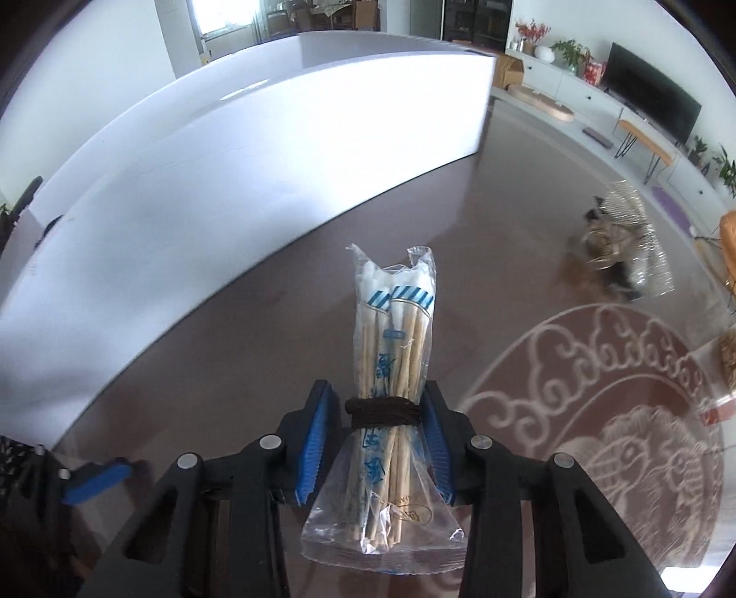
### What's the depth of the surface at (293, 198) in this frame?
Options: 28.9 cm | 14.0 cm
14.0 cm

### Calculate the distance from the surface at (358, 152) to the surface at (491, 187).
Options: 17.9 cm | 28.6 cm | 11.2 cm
11.2 cm

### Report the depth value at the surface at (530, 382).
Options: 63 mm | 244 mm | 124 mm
124 mm

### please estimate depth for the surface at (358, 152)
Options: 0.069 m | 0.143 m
0.143 m

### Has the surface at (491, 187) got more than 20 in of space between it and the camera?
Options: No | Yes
No

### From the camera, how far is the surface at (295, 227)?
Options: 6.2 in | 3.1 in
6.2 in

